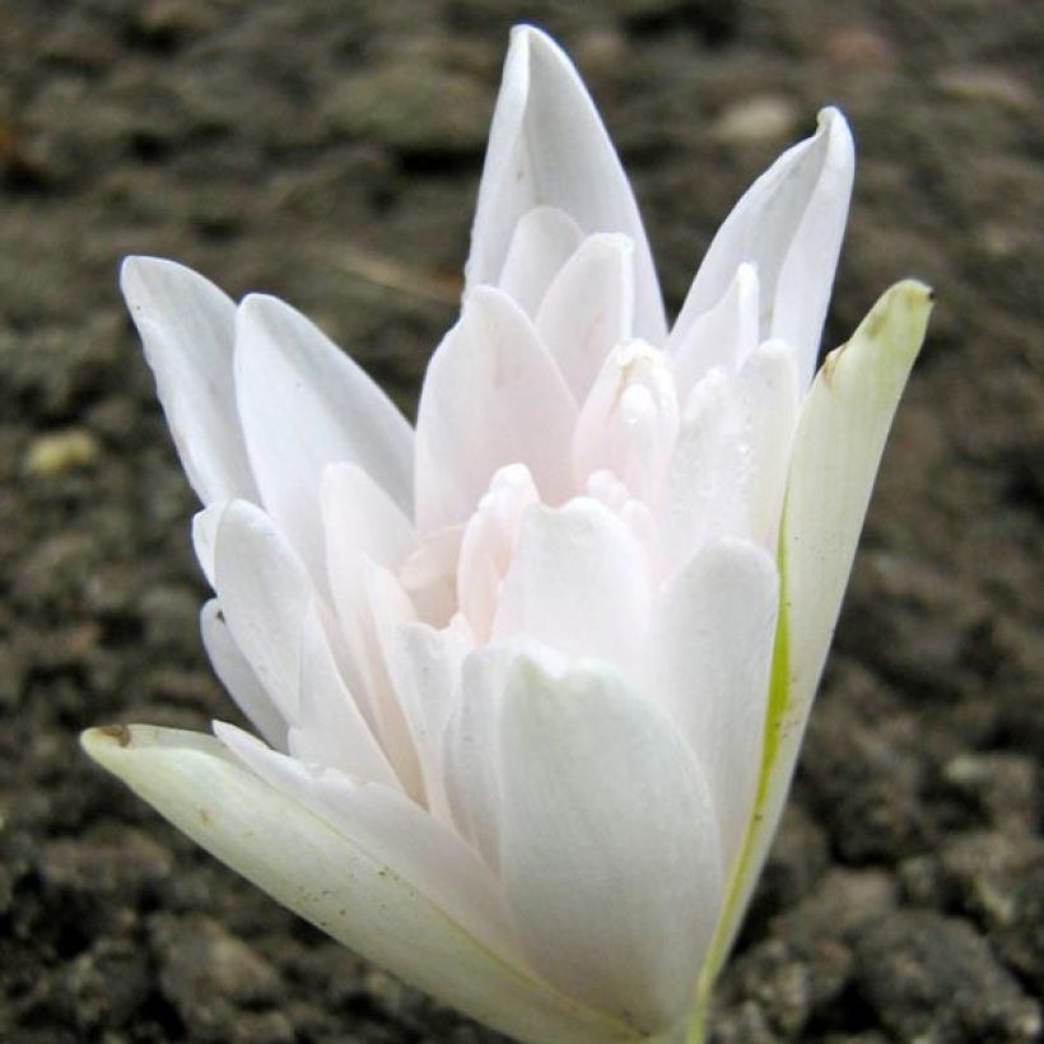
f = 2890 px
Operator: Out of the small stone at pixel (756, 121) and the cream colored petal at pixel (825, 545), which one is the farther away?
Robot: the small stone
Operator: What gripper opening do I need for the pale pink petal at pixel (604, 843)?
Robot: 1.5 cm
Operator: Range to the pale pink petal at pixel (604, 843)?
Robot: 19.3 cm
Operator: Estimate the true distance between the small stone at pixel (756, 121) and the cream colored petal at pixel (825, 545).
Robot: 17.8 cm
